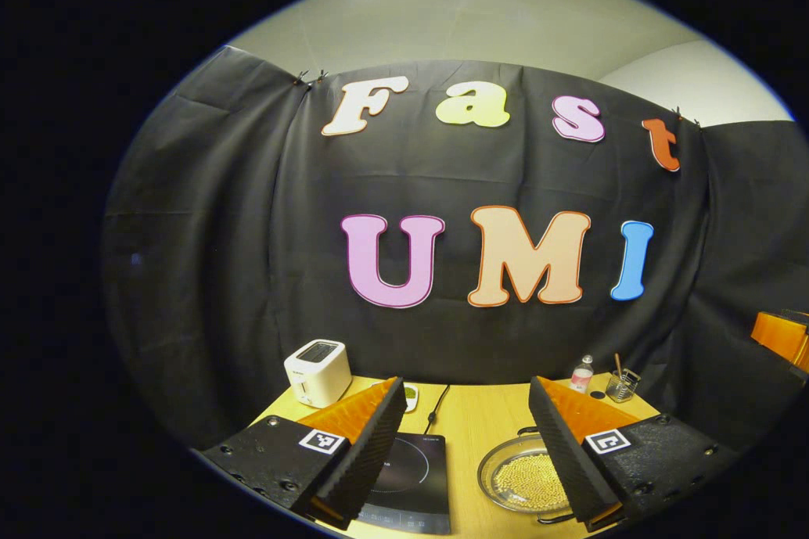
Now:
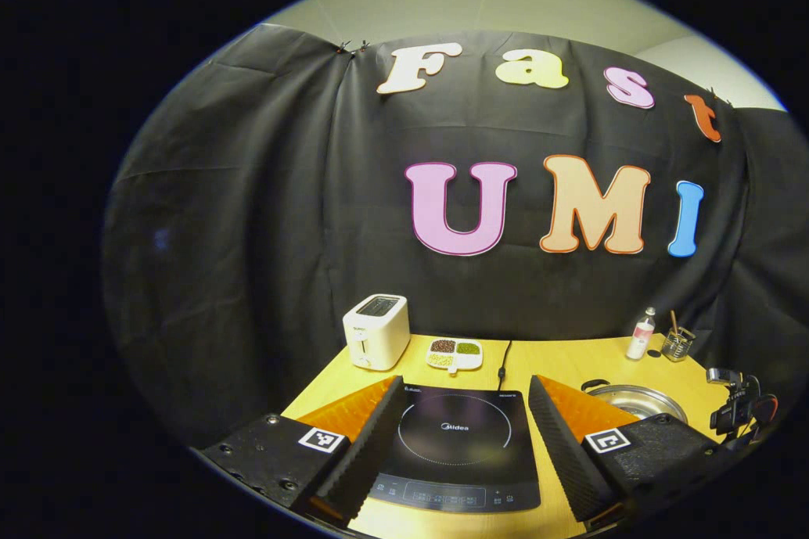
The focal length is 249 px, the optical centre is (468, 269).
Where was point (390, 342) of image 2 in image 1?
[327, 385]
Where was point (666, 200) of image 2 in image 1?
[609, 243]
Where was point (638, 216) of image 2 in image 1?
[575, 264]
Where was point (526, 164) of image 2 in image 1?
[455, 216]
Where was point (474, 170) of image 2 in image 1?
[404, 224]
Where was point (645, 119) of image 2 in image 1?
[591, 155]
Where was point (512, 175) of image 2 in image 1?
[439, 229]
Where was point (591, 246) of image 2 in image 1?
[523, 298]
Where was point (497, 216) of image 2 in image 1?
[426, 271]
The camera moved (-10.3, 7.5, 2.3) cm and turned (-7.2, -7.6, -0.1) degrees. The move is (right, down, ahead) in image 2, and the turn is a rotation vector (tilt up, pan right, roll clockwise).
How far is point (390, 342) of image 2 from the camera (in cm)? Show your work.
Same point in image 1: (327, 385)
Lens distortion: too large to triangulate
Depth: about 57.4 cm
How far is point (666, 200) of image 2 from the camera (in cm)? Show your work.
Same point in image 1: (609, 243)
Lens distortion: too large to triangulate
Depth: about 58.2 cm
